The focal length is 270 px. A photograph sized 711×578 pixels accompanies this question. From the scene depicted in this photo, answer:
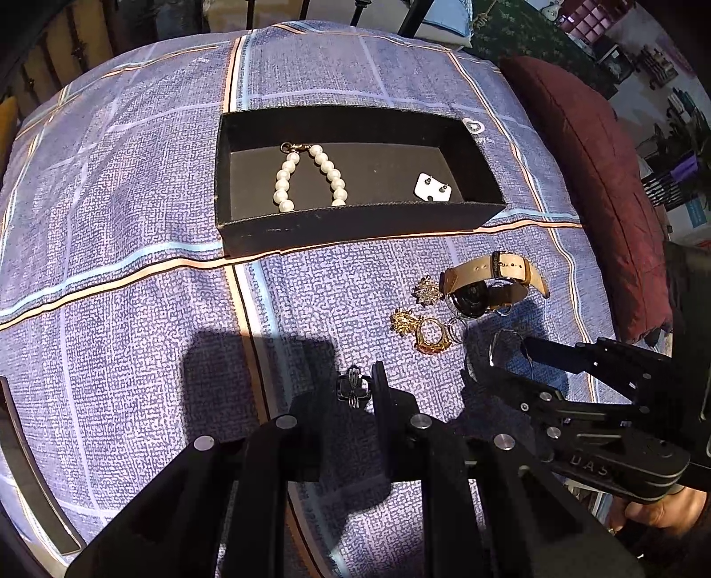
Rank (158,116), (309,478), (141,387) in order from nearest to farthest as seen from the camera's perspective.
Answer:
(309,478), (141,387), (158,116)

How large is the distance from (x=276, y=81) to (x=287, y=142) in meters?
0.105

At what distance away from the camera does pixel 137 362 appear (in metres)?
0.125

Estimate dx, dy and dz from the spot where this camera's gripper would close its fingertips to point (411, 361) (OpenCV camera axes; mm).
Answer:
(37, 5, 40)

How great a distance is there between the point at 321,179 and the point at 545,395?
0.205m

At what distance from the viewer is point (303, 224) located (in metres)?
0.148

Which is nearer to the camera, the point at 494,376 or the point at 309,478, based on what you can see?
the point at 309,478

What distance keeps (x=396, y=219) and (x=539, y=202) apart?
21.2 cm

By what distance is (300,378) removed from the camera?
0.152 meters

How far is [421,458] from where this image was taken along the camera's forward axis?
6.9 centimetres

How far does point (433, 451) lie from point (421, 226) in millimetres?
158

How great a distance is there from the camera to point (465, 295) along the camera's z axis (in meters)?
0.188

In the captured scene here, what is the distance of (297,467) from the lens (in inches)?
2.67

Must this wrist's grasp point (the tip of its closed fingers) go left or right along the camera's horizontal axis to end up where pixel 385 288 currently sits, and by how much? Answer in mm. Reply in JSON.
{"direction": "right", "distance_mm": 20}

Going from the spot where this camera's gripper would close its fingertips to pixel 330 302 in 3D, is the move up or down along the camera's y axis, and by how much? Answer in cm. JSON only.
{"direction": "up", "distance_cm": 3.3}

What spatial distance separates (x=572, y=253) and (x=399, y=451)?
1.006 ft

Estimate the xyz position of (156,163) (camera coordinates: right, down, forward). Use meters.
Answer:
(-0.161, -0.110, 0.157)

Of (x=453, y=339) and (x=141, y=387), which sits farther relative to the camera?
(x=453, y=339)

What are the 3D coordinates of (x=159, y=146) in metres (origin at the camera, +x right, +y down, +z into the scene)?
(-0.166, -0.130, 0.160)

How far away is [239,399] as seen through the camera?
13.9cm

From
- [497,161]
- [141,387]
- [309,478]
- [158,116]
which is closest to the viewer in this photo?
[309,478]

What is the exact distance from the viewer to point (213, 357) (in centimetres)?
14.2

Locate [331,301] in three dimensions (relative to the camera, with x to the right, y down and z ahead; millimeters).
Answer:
(-15, 1, 170)

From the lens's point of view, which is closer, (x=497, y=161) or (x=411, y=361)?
(x=411, y=361)

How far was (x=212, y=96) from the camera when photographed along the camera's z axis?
0.608 ft

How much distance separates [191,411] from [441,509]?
0.143 meters

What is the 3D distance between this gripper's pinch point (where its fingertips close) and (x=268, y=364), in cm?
5.4
